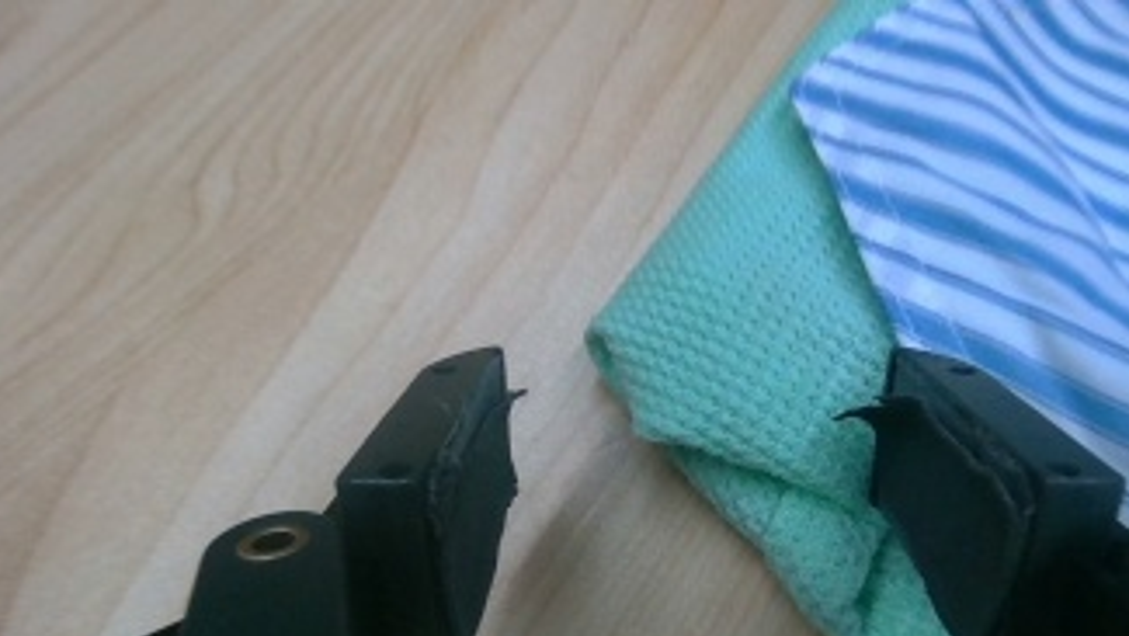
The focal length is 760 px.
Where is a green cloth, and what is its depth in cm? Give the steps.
Pixel: (738, 338)
Endpoints: (597, 360), (887, 333)
Apparent size = sqrt((887 - 597)**2 + (360 - 333)**2) = 291 px
Actual size ~ 4.0 cm
Distance = focal length * actual size / apparent size = 760 * 4.0 / 291 = 10.4 cm
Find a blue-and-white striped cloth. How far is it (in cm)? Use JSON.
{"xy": [1099, 158], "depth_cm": 13.1}
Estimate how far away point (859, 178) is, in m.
0.116
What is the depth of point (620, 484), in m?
0.119
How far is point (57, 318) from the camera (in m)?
0.136
